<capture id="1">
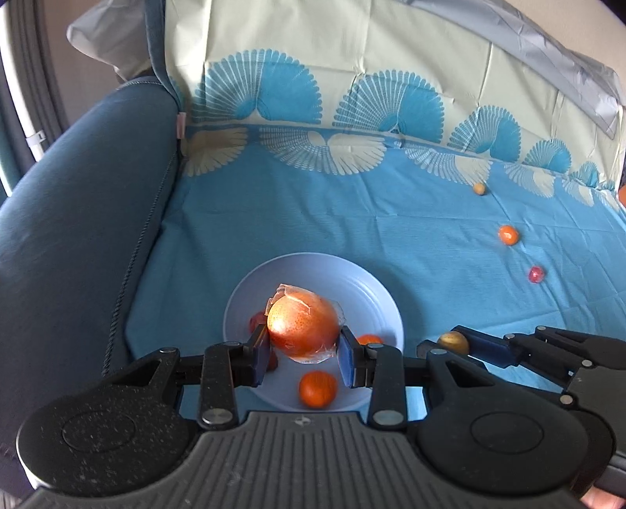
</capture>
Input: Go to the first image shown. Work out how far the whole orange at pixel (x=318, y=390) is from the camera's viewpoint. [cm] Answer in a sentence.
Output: The camera is separated from the whole orange at pixel (x=318, y=390) by 25.7 cm.
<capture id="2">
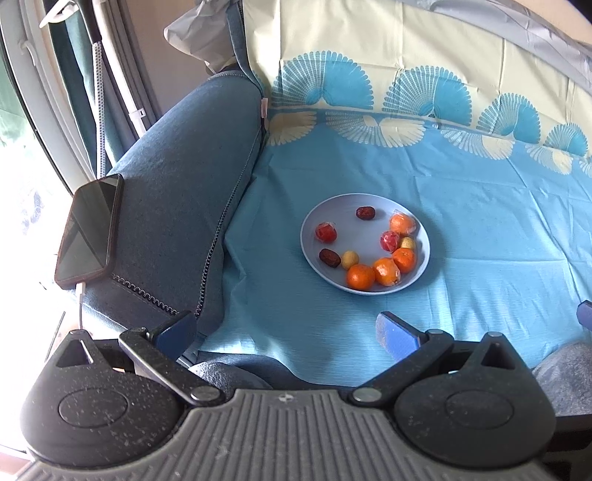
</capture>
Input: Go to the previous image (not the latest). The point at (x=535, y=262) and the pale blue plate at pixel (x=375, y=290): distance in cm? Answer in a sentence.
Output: Taking depth into account, the point at (x=535, y=262) and the pale blue plate at pixel (x=375, y=290) are 36.9 cm apart.
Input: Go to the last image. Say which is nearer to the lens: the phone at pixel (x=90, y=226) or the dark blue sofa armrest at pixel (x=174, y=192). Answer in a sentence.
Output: Comparing the phone at pixel (x=90, y=226) with the dark blue sofa armrest at pixel (x=174, y=192), the nearer to the camera is the phone.
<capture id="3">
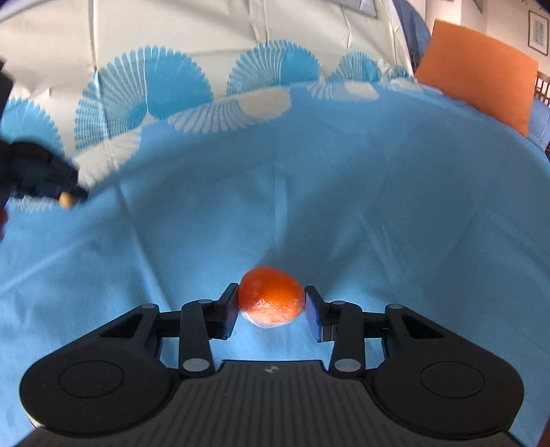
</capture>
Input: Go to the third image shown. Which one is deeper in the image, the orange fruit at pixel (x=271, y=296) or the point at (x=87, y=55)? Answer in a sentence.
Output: Given the point at (x=87, y=55) and the orange fruit at pixel (x=271, y=296), the farther one from the lens is the point at (x=87, y=55).
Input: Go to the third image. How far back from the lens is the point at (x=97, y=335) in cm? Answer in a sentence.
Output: Seen from the camera, the point at (x=97, y=335) lies at a depth of 6.2 cm.
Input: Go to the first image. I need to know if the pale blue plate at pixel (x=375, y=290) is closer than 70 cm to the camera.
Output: yes
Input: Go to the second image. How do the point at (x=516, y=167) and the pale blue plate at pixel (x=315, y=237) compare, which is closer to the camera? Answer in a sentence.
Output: The point at (x=516, y=167) and the pale blue plate at pixel (x=315, y=237) differ in depth, and the closer of them is the pale blue plate at pixel (x=315, y=237).
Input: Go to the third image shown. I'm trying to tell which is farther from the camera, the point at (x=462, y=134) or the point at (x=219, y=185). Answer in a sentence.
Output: Of the point at (x=462, y=134) and the point at (x=219, y=185), the more remote from the camera is the point at (x=462, y=134).
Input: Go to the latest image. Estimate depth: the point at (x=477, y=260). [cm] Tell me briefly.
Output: The point at (x=477, y=260) is at a depth of 17.6 cm.
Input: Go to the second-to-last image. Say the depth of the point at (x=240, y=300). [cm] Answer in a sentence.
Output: From where the picture was taken, the point at (x=240, y=300) is about 34.9 cm away.
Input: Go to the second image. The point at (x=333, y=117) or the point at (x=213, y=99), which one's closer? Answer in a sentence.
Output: Of the point at (x=213, y=99) and the point at (x=333, y=117), the camera is closer to the point at (x=213, y=99).
